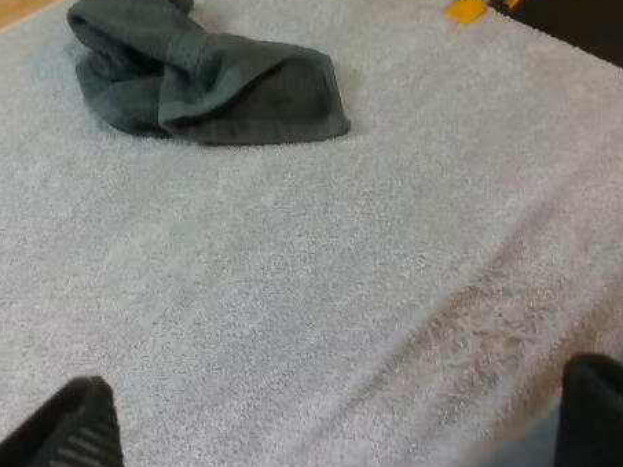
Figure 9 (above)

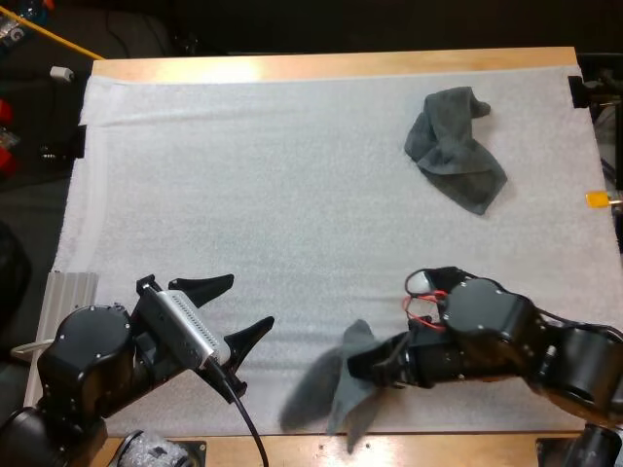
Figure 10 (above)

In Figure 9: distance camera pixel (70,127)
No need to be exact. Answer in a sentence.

The distance from the camera to pixel (70,127) is 53 cm.

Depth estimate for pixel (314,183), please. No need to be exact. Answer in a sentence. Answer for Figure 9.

Relative to the camera, pixel (314,183) sits at a depth of 52 cm.

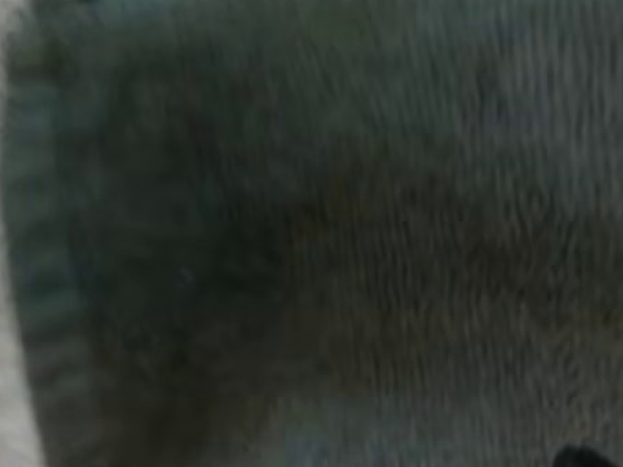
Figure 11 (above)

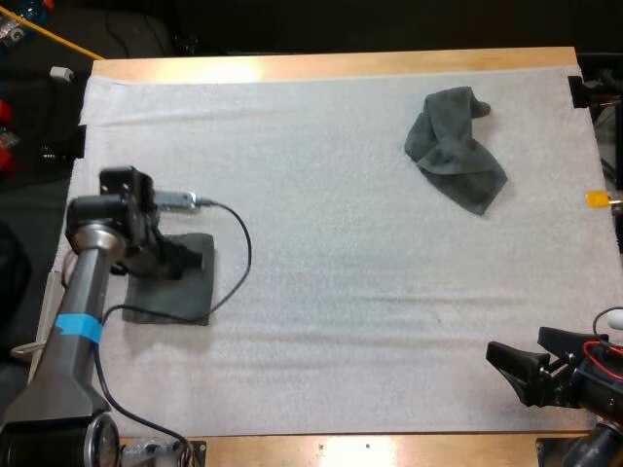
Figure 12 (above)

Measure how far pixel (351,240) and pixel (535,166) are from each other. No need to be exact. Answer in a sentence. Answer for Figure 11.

The straight-line distance between pixel (351,240) and pixel (535,166) is 3 cm.

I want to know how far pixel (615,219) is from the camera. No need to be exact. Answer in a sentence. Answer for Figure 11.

From where the picture was taken, pixel (615,219) is about 14 cm away.

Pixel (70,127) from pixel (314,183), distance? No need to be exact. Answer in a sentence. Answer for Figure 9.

The 3D distance between pixel (70,127) and pixel (314,183) comes to 16 cm.

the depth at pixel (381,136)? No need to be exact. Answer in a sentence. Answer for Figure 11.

Pixel (381,136) lies at roughly 14 cm from the camera.

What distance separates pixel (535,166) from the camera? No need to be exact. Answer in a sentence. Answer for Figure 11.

From where the picture was taken, pixel (535,166) is about 14 cm away.

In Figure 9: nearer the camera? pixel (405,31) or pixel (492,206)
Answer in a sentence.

Checking pixel (405,31) against pixel (492,206), the one with less depth is pixel (492,206).

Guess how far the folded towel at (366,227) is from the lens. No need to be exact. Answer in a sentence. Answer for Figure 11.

The distance between the lens and the folded towel at (366,227) is 14 cm.

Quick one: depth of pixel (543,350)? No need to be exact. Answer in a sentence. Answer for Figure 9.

Looking through the camera, pixel (543,350) is about 45 cm away.

